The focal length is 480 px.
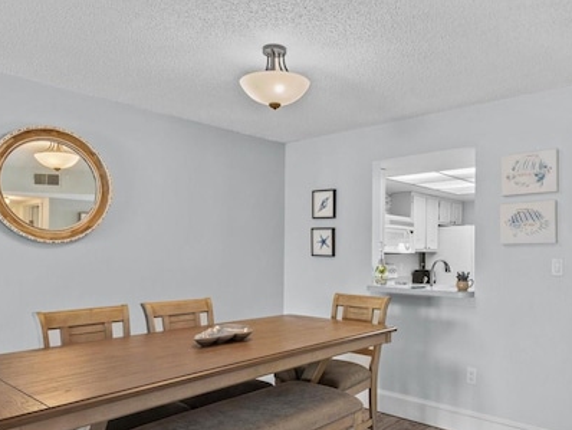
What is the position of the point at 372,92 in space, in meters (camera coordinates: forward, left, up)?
(3.25, -0.59, 0.82)

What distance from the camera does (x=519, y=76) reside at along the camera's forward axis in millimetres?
2858

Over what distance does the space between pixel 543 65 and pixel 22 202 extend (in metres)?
3.26

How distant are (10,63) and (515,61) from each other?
289cm

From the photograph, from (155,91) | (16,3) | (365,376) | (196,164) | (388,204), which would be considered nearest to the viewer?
(16,3)

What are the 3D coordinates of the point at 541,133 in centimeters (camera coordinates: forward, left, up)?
(308, -169, 54)

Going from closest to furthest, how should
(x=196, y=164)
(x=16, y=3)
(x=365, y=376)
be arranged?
(x=16, y=3) → (x=365, y=376) → (x=196, y=164)

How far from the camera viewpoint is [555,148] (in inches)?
118

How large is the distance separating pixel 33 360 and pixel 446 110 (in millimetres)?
3069

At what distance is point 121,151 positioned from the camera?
3.65 m

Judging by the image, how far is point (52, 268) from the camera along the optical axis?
3282 millimetres

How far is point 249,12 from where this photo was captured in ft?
7.32

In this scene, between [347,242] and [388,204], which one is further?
[388,204]

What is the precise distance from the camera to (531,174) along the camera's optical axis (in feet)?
10.1

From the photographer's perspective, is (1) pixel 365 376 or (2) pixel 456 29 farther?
(1) pixel 365 376

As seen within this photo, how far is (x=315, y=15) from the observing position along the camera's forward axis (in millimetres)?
2239

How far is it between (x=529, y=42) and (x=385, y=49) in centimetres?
73

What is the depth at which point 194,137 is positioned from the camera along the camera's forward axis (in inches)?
161

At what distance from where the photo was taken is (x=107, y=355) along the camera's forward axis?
208 cm

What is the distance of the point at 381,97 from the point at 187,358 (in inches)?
87.2

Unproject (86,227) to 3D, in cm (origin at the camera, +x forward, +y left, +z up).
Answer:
(341, 136, -10)

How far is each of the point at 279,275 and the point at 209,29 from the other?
2731mm
